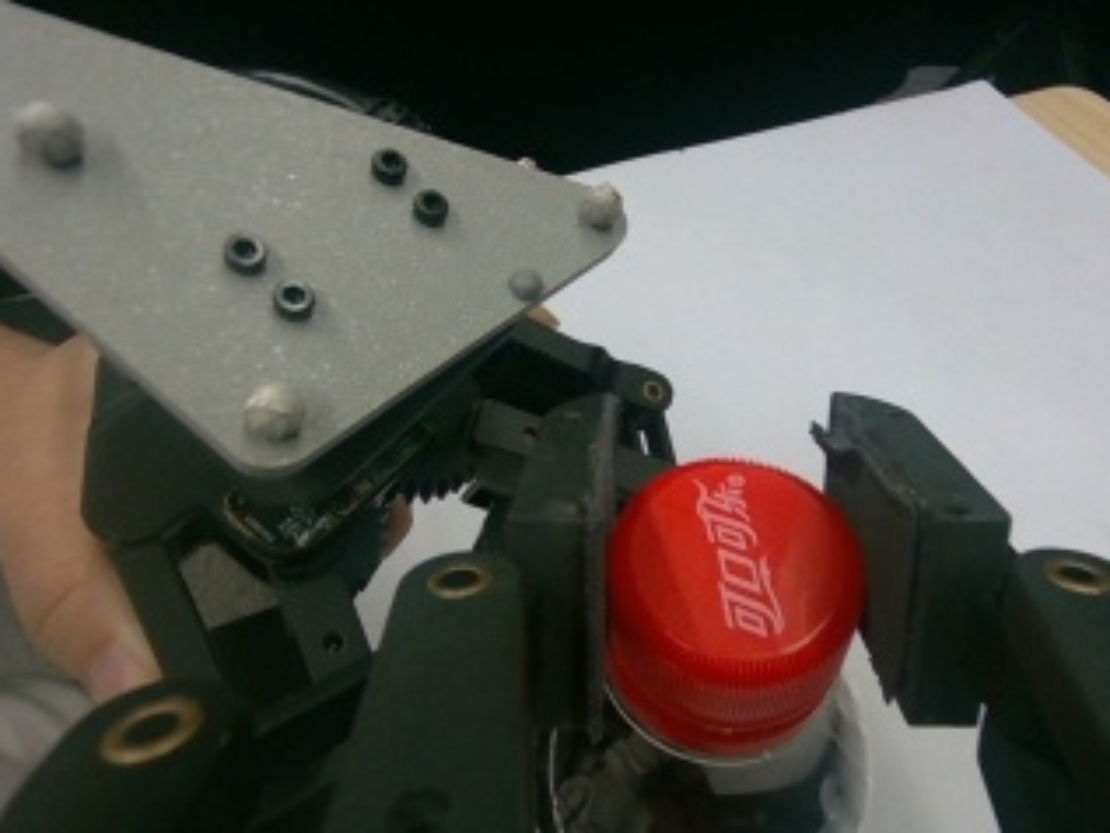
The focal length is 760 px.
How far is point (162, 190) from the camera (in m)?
0.08
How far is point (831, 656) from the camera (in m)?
0.09
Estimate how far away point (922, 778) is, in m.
0.26
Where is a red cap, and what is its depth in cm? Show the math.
Location: (730, 579)
Endpoints: (735, 460), (735, 757)
Apparent size = 757 − 460 = 297 px
True size ≈ 3.8 cm
Distance from the camera = focal length × true size ÷ apparent size = 760 × 3.8 ÷ 297 = 9.7 cm
